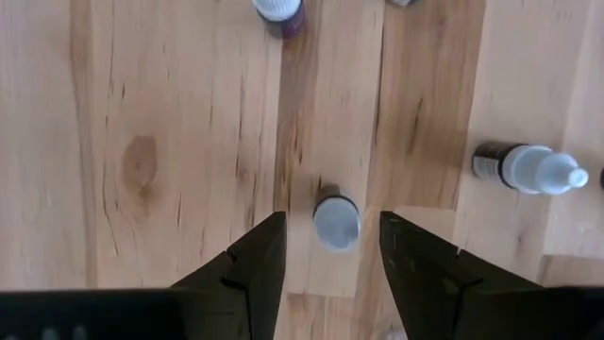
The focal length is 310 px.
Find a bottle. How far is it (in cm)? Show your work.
Position in the image: (535, 170)
Edge pixels: (527, 193), (532, 145)
Span in pixels = √((532 − 527)² + (193 − 145)²) = 48 px
Physical span ≈ 1.8 cm
Distance = focal length × physical span / span in pixels = 310 × 1.8 / 48 = 11.6 cm
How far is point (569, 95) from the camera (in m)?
0.14
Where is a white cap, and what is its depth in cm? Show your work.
Position in the image: (336, 220)
Edge pixels: (336, 197), (336, 251)
Span in pixels = 251 − 197 = 54 px
Physical span ≈ 2.1 cm
Distance = focal length × physical span / span in pixels = 310 × 2.1 / 54 = 12.1 cm
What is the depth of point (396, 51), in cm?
14.0
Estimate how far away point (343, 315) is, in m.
0.16
